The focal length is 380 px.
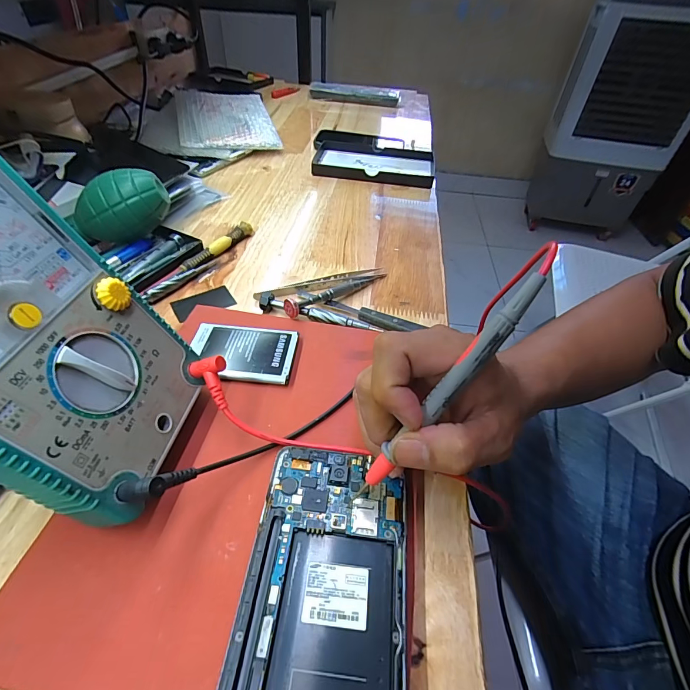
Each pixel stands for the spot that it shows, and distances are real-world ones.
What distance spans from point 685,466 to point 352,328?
3.479ft

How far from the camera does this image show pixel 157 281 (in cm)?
34.5

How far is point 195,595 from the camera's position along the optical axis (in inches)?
7.24

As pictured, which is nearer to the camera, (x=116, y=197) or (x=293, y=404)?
(x=293, y=404)

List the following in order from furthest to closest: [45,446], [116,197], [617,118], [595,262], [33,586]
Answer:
[617,118]
[595,262]
[116,197]
[33,586]
[45,446]

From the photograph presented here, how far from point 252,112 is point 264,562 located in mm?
699

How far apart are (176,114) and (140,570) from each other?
0.69 meters

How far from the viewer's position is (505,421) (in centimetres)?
19.5

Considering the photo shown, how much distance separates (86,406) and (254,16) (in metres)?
2.12

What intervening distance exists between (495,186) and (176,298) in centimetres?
243.9

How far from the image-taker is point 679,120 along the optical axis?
1691 mm

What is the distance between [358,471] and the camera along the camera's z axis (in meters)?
0.23

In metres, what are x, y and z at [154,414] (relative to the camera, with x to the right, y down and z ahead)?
(-0.105, 0.038, 0.210)

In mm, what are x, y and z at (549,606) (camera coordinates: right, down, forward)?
(202, 259, 382)

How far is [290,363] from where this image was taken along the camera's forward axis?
0.28 meters

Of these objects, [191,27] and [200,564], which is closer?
[200,564]

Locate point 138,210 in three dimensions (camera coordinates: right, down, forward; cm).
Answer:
(-19.0, -12.4, 35.0)

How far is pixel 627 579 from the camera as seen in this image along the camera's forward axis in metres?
0.35

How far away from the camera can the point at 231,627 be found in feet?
0.57

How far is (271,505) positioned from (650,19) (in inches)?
86.73

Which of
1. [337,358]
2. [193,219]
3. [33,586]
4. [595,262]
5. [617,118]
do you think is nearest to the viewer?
[33,586]

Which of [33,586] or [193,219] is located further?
[193,219]

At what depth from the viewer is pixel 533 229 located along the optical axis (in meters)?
2.12
